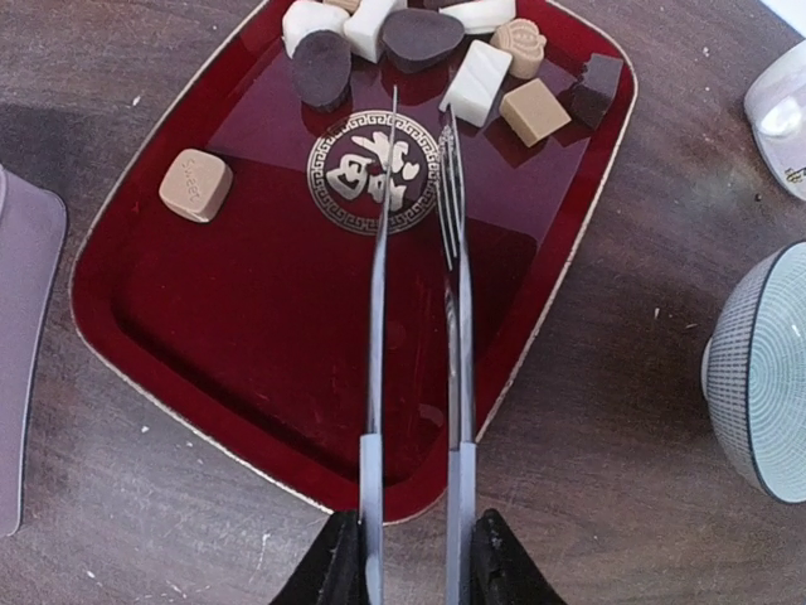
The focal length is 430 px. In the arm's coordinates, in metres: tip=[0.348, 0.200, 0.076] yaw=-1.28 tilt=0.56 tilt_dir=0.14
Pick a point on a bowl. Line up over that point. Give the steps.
Bowl: at (773, 362)
Going straight down, the gripper lands at: (400, 465)
Offset right in the image: about 0.191 m
Offset up in the image: about 0.028 m
Image right, in the arm's axes = (cos(yaw), sin(yaw)) = (cos(-1.28), sin(-1.28)) = (0.287, -0.958)
Image up, in the arm's axes = (-sin(yaw), cos(yaw)) = (0.958, 0.287)
Move = offset right * image right + offset up * image up = 0.191 * (0.287, -0.958) + 0.028 * (0.958, 0.287) = (0.082, -0.175) m
Goal = tip + move = (0.348, 0.200) + (0.082, -0.175) = (0.430, 0.025) m
Length of the move = sqrt(0.082^2 + (-0.175)^2) = 0.193 m
Lined up before moving (within 0.02 m)? 0.193 >= 0.02, so no
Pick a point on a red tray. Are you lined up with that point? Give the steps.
Red tray: at (233, 318)
Going straight down, the gripper lands at: (400, 465)
Offset right in the image: about -0.063 m
Offset up in the image: about 0.058 m
Image right, in the arm's axes = (cos(yaw), sin(yaw)) = (cos(-1.28), sin(-1.28)) = (0.287, -0.958)
Image up, in the arm's axes = (-sin(yaw), cos(yaw)) = (0.958, 0.287)
Move = offset right * image right + offset up * image up = -0.063 * (0.287, -0.958) + 0.058 * (0.958, 0.287) = (0.037, 0.077) m
Goal = tip + move = (0.348, 0.200) + (0.037, 0.077) = (0.385, 0.277) m
Length of the move = sqrt(0.037^2 + 0.077^2) = 0.085 m
Lined up (within 0.02 m)? 0.085 >= 0.02, so no
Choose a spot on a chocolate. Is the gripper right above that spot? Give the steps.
Chocolate: at (418, 37)
Going straight down, the gripper lands at: (400, 465)
Offset right in the image: about 0.008 m
Offset up in the image: about 0.171 m
Image right, in the arm's axes = (cos(yaw), sin(yaw)) = (cos(-1.28), sin(-1.28)) = (0.287, -0.958)
Image up, in the arm's axes = (-sin(yaw), cos(yaw)) = (0.958, 0.287)
Move = offset right * image right + offset up * image up = 0.008 * (0.287, -0.958) + 0.171 * (0.958, 0.287) = (0.166, 0.041) m
Goal = tip + move = (0.348, 0.200) + (0.166, 0.041) = (0.514, 0.241) m
Length of the move = sqrt(0.166^2 + 0.041^2) = 0.171 m
Lined up (within 0.02 m)? 0.171 >= 0.02, so no
